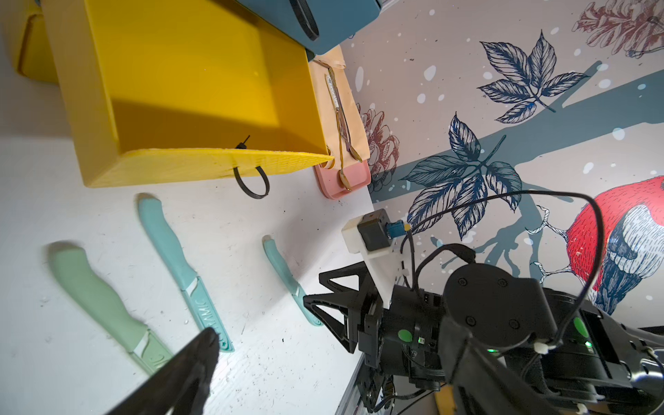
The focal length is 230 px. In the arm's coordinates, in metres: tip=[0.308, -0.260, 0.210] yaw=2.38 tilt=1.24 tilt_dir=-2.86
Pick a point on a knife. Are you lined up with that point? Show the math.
Knife: pixel (164, 239)
Spot straight below the gripper: (136, 335)
Gap right in the picture ≈ -0.005 m (measured parallel to the ground, though from here the point appears right of the landing spot)
Gap up in the picture ≈ 0.076 m
Picture right, in the arm's axes = (cos(yaw), sin(yaw)) = (cos(2.38), sin(2.38)) = (-0.724, 0.690)
Picture up, in the arm's axes = (-sin(yaw), cos(yaw)) = (-0.690, -0.724)
Move = gap right × picture right + gap up × picture up = -0.005 × (-0.724, 0.690) + 0.076 × (-0.690, -0.724) = (-0.049, -0.058) m
New position = tip + move = (0.308, -0.260) + (-0.049, -0.058) = (0.259, -0.318) m
Length of the move = √((-0.049)² + (-0.058)²) = 0.076 m
Lined up (within 0.02 m)? 0.076 ≥ 0.02, so no
